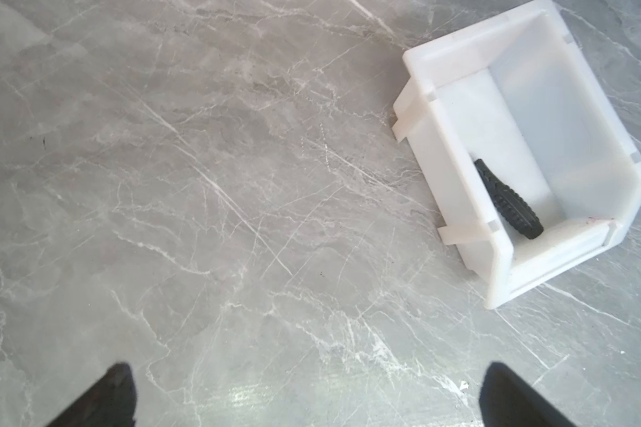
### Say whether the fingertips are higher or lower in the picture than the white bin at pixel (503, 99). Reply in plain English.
In the picture, the fingertips appear lower than the white bin at pixel (503, 99).

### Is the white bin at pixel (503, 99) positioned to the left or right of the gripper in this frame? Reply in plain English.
To bring the tool in line with the white bin, nudge it right.

